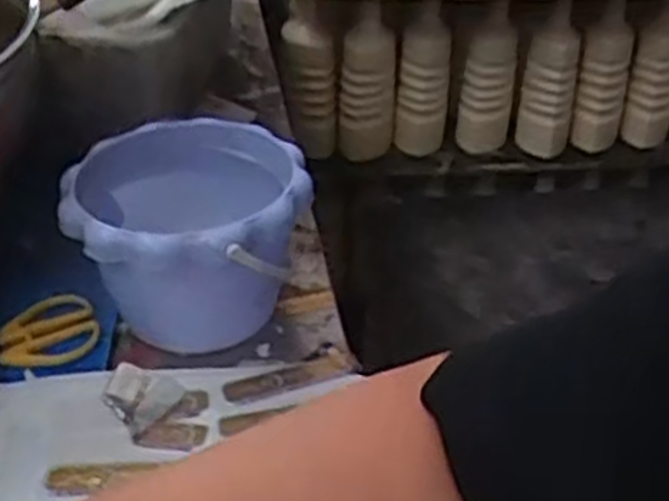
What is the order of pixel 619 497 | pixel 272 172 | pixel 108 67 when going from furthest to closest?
pixel 108 67, pixel 272 172, pixel 619 497

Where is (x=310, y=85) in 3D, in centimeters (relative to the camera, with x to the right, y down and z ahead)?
(-3.6, -24.9, 145.6)

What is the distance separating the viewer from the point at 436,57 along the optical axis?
1.46 meters

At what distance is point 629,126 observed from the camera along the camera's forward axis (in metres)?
1.51

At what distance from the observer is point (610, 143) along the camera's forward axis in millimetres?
1555

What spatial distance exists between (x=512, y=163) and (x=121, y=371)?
3.295 ft

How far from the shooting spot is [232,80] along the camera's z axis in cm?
98.2

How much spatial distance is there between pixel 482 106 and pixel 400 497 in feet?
4.03

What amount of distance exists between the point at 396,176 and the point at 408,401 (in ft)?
3.73

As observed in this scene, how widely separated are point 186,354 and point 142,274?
0.249 feet

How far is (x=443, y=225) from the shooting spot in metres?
1.36

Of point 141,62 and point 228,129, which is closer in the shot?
point 228,129

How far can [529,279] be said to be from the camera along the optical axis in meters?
1.24

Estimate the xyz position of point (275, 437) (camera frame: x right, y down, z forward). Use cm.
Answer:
(-2.1, 6.6, 34.0)

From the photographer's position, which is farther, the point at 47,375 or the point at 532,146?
the point at 532,146

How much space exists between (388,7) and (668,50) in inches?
17.79

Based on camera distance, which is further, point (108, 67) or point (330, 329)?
point (108, 67)

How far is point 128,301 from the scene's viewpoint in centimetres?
64.0

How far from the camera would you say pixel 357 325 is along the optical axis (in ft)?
4.09

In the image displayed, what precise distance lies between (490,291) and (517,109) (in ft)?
1.28

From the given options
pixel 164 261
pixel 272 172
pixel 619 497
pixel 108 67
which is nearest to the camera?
pixel 619 497

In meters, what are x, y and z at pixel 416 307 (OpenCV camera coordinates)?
(0.106, 0.073, 1.246)

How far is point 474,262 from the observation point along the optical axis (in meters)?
1.27
